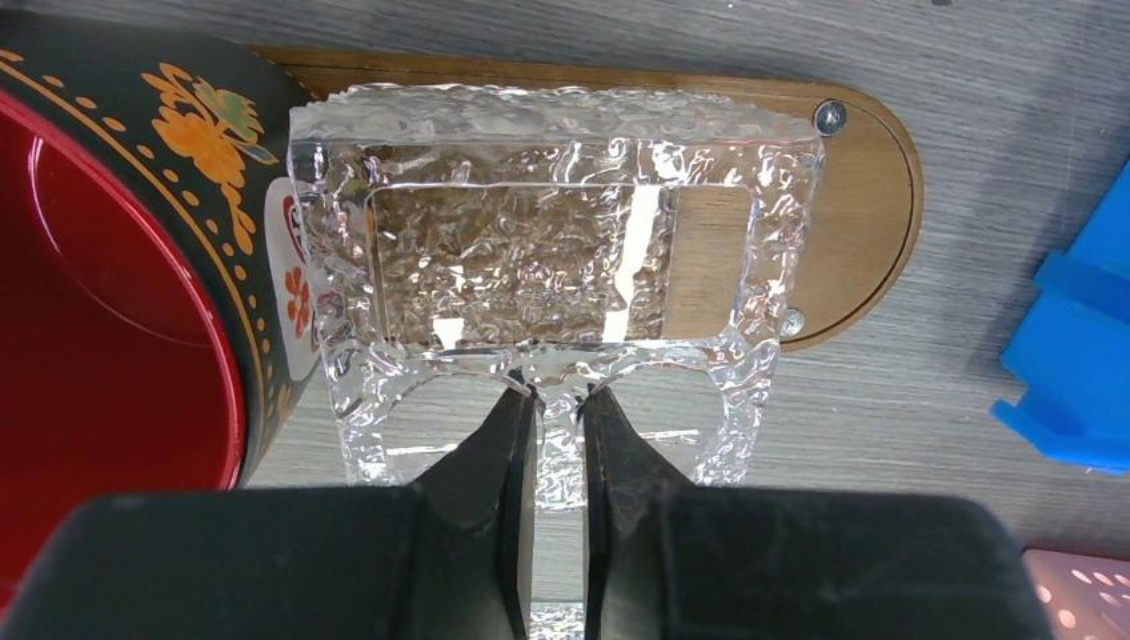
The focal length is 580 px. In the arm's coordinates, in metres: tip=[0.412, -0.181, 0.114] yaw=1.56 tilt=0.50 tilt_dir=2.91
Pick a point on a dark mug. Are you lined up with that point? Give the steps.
Dark mug: pixel (159, 347)
Going straight down, the gripper lands at: (528, 281)
Gap right in the picture: about -0.122 m
Gap up in the picture: about -0.003 m
Picture right, in the arm's axes = (cos(yaw), sin(yaw)) = (cos(1.56), sin(1.56)) = (0.011, 1.000)
Picture up, in the arm's axes = (-sin(yaw), cos(yaw)) = (-1.000, 0.011)
Move = gap right * picture right + gap up * picture up = -0.122 * (0.011, 1.000) + (-0.003) * (-1.000, 0.011) = (0.002, -0.122) m
Target = tip + move = (0.412, -0.181) + (0.002, -0.122) = (0.414, -0.303) m
Distance to move = sqrt(0.002^2 + (-0.122)^2) = 0.122 m
Lined up (within 0.02 m)? 0.122 >= 0.02, so no
